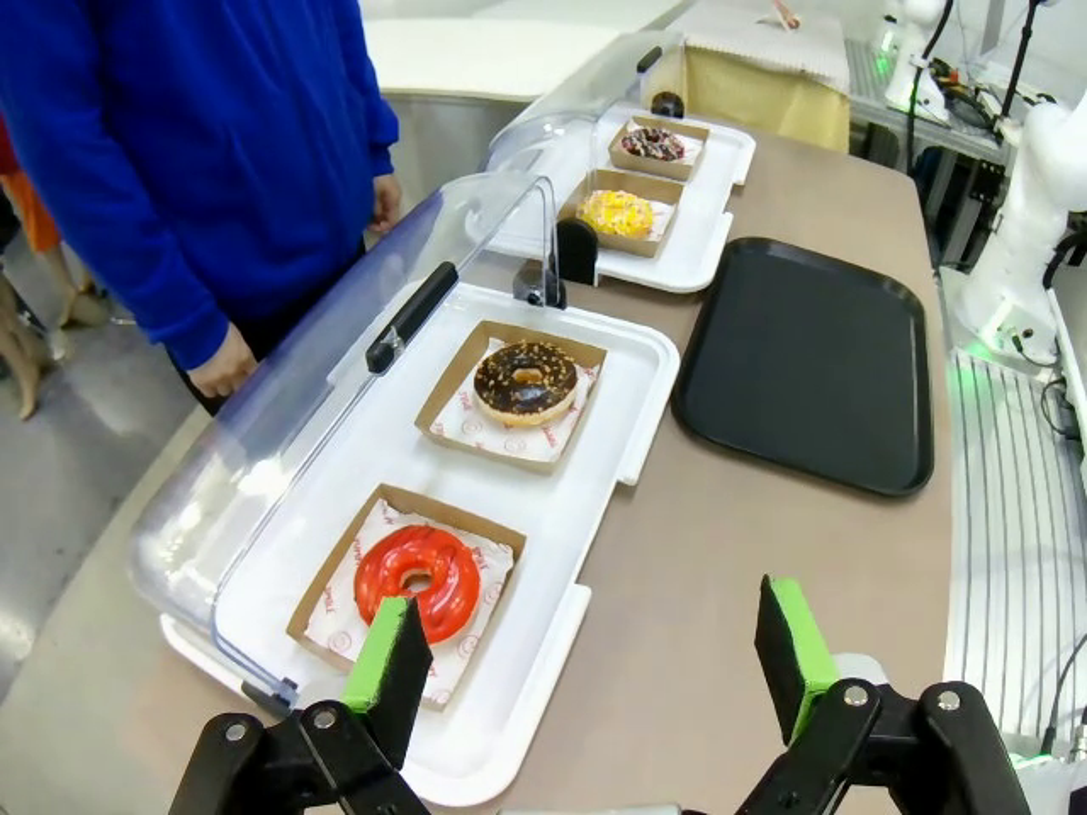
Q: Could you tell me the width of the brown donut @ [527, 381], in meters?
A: 0.091 m
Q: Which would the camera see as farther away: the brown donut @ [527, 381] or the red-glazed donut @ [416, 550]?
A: the brown donut
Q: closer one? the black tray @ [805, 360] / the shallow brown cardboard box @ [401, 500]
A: the shallow brown cardboard box
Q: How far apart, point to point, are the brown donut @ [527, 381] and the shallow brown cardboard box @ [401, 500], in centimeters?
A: 15.8 cm
